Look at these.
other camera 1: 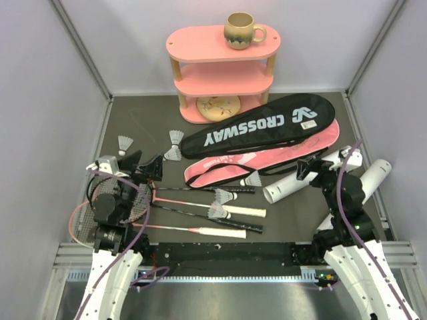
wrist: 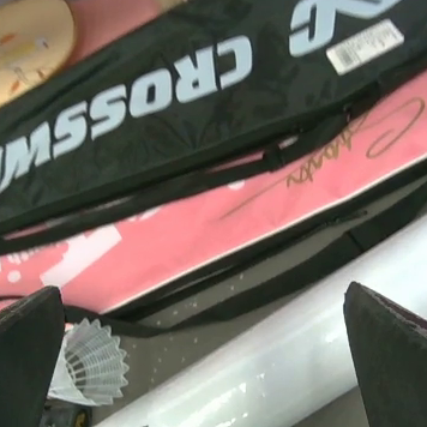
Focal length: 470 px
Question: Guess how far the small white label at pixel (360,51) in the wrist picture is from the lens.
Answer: 41 cm

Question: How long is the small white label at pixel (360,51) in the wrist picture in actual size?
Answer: 6 cm

